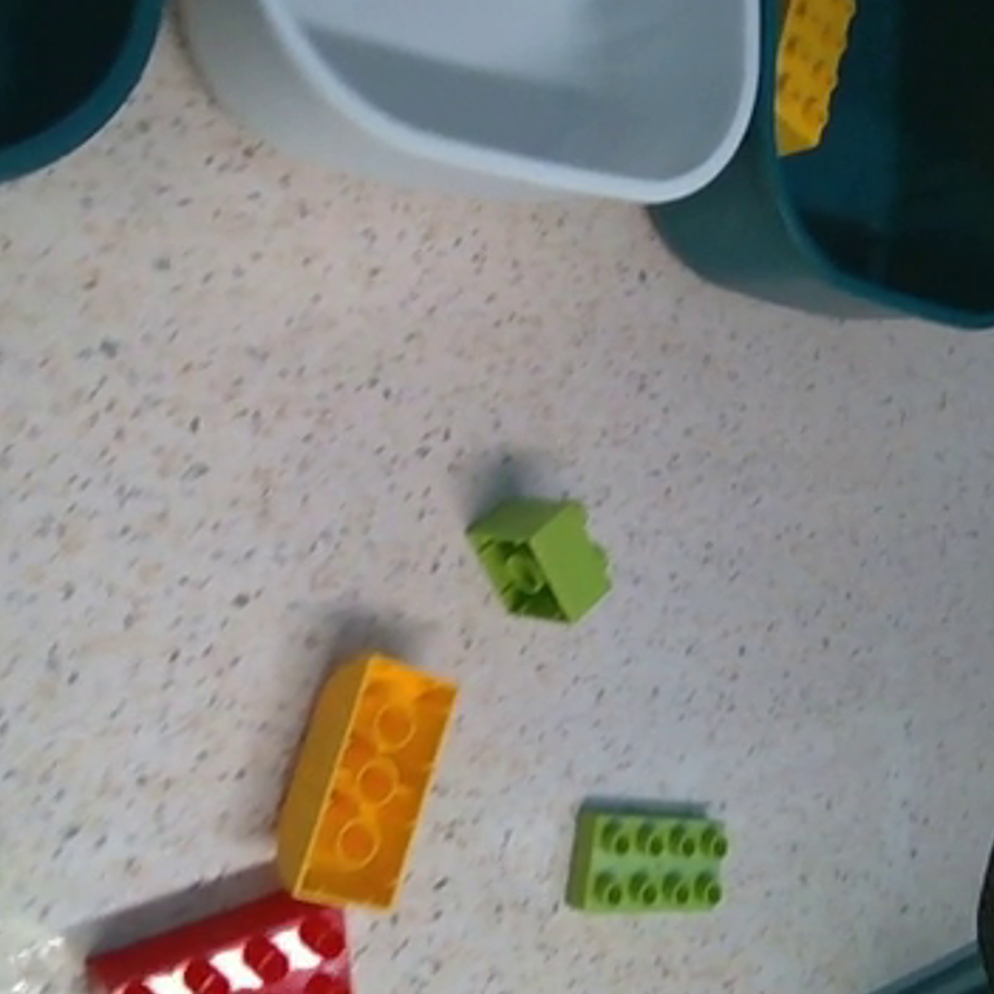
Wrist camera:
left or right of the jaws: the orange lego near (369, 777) For the orange lego near (369, 777), it's left.
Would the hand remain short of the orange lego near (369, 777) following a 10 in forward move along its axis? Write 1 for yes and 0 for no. 0
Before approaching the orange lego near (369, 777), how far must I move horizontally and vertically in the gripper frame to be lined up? You'd move 1.2 in to the left and 5.3 in down.
